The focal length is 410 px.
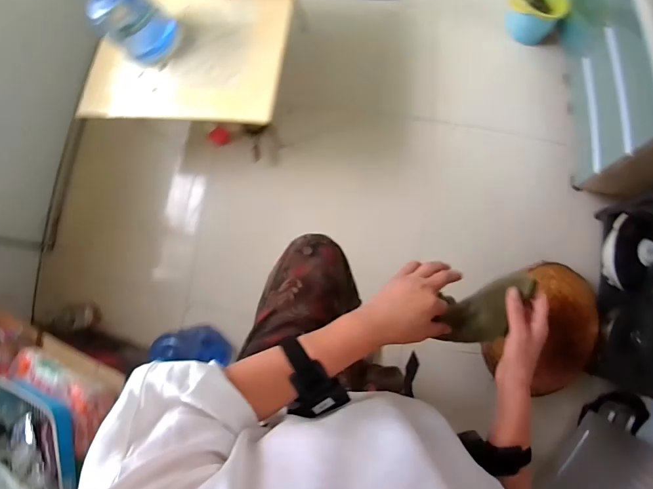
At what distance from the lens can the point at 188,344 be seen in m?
1.230

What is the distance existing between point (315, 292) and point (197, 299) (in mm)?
837

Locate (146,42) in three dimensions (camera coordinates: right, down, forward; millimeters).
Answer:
(-542, -624, 1044)

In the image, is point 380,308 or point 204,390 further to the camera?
point 380,308

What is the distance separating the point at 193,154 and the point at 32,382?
1007 mm

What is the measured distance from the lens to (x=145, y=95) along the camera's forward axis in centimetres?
108.7

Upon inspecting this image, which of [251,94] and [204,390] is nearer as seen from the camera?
[204,390]

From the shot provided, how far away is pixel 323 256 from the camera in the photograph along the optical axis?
72.7 cm

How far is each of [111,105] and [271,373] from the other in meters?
1.119

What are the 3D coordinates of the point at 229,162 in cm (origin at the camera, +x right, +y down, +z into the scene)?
(-34.9, -29.8, 142.2)

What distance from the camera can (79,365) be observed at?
836mm

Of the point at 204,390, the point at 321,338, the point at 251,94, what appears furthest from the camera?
the point at 251,94

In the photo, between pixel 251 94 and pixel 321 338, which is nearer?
pixel 321 338

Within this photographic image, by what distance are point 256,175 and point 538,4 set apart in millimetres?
1287

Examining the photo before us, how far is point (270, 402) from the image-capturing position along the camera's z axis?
0.381 m

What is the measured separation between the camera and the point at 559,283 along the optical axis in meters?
1.182

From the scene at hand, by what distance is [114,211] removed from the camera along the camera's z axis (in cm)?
175.9

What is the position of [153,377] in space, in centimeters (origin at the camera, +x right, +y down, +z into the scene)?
(-15.5, 12.7, 33.6)

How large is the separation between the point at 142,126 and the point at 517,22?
65.21 inches

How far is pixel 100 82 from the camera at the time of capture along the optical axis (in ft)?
3.642

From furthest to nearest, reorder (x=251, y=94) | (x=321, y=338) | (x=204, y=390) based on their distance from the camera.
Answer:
(x=251, y=94) → (x=321, y=338) → (x=204, y=390)

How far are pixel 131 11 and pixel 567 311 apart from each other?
163.1 centimetres

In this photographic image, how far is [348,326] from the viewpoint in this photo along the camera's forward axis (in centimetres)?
41.9
